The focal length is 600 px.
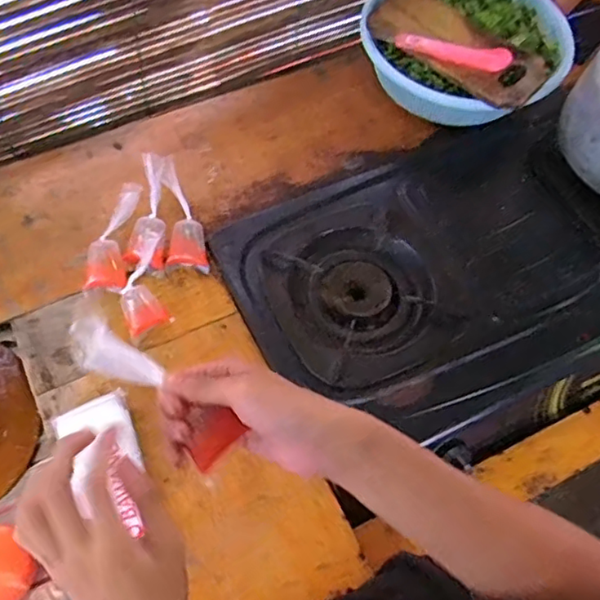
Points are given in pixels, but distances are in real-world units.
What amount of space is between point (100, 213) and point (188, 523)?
390 millimetres

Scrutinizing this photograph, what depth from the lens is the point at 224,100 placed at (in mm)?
836

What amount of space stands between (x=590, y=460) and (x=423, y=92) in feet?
1.62

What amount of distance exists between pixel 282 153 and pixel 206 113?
0.414 feet

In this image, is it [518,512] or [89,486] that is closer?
[89,486]

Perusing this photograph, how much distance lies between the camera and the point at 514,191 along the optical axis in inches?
33.40

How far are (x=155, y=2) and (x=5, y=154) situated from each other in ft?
0.96

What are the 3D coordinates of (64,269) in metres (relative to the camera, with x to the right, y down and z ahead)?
(-0.287, -0.037, 0.714)

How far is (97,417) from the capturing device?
1.998ft

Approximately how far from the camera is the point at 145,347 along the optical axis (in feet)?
2.21

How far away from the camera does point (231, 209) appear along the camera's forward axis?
0.75 m

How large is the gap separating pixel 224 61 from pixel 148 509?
655 millimetres

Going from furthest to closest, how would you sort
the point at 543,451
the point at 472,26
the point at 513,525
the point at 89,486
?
the point at 472,26 → the point at 543,451 → the point at 513,525 → the point at 89,486

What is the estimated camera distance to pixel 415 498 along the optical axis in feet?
1.33

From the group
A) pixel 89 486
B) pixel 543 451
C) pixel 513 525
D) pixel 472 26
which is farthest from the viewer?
pixel 472 26

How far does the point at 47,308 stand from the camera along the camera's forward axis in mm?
692

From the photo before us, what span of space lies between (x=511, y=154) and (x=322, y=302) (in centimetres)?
33.9

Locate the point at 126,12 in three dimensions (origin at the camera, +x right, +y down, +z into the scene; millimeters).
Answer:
(-213, -353, 724)

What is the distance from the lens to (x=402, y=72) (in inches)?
31.29

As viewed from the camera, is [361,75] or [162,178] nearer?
[162,178]

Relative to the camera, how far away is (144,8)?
728 mm

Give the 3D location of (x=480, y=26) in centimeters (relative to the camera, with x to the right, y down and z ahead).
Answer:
(23.5, -35.8, 80.4)

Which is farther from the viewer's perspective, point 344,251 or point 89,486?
point 344,251
